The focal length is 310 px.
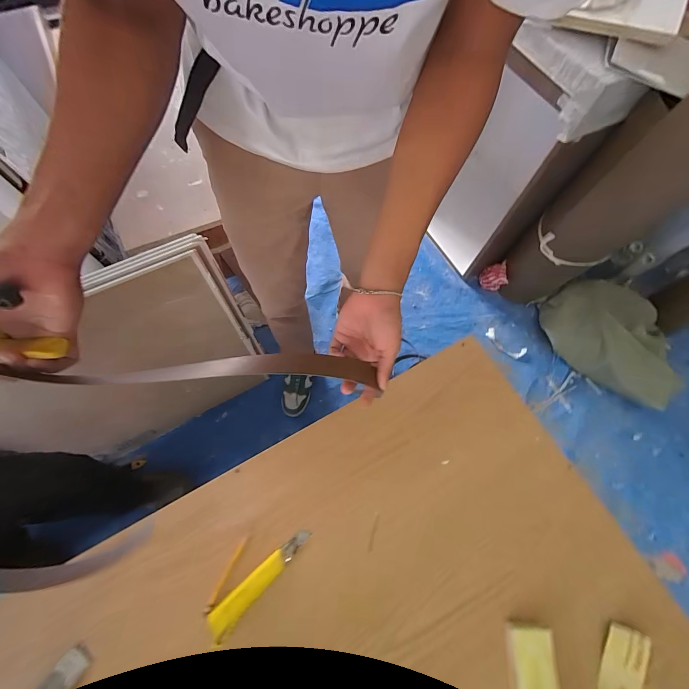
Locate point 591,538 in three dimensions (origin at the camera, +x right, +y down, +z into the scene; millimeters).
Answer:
(401, 315, 509)

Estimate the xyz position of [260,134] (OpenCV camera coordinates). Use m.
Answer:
(-0.112, -0.278, 0.416)

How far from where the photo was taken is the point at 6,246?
0.852 ft

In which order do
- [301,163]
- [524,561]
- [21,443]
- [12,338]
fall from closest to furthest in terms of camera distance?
[12,338] → [301,163] → [524,561] → [21,443]

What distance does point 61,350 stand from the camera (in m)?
0.29

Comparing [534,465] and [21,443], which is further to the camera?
[21,443]

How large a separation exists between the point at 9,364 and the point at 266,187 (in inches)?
15.65

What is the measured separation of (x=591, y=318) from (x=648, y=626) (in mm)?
1019

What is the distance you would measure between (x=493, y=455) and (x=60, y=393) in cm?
103.3

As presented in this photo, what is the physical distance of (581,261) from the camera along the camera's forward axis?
1089 millimetres

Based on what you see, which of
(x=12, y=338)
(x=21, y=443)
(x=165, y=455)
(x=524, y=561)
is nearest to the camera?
(x=12, y=338)

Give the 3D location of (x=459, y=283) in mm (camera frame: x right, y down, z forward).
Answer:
(516, -272, 1405)

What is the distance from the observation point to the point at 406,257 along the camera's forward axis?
0.37 meters

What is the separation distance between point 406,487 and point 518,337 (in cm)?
104.0

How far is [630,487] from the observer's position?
3.811 feet

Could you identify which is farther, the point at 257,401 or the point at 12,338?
the point at 257,401

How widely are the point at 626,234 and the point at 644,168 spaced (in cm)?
31.0

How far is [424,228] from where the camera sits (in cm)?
36.6

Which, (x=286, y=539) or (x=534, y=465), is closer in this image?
(x=286, y=539)

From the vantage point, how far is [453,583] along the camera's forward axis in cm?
48.5

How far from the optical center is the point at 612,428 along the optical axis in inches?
47.84

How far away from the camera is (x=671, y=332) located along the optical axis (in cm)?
135.0

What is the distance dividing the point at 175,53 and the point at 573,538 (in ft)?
2.76
